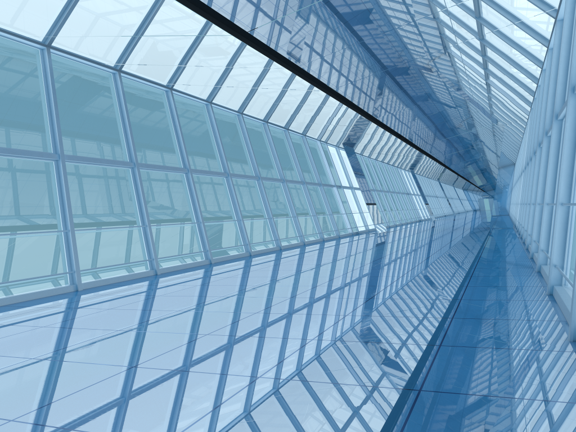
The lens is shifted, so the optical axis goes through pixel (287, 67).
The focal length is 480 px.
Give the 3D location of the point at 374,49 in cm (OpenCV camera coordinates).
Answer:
(160, -33, 879)

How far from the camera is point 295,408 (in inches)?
99.0

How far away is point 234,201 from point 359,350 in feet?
34.4

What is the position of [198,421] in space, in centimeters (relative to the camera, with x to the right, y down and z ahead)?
(-45, 180, 242)

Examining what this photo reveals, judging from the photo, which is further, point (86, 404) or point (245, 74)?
point (245, 74)

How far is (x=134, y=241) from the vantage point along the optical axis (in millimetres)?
42653

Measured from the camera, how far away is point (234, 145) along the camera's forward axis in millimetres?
40496

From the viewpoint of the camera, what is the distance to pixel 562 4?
8821 millimetres

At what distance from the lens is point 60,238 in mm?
46362

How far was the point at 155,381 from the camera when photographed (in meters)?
3.07

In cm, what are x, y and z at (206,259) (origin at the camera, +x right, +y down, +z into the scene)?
(-193, 455, 1133)

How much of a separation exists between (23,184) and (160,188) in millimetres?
17190

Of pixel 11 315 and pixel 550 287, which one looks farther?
pixel 11 315

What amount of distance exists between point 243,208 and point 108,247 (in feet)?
52.2

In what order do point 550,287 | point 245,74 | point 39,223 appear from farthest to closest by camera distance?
point 39,223 > point 245,74 > point 550,287

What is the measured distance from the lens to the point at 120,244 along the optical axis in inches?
1707

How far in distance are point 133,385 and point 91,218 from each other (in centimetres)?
4788

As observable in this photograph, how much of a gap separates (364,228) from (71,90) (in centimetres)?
4000

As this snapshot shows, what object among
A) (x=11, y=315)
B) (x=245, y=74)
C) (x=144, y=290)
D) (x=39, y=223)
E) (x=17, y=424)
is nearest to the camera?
(x=17, y=424)

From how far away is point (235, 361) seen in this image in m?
3.40

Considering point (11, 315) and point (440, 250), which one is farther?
point (440, 250)

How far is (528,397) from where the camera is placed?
2.49 meters

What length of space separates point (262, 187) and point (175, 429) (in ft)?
43.8
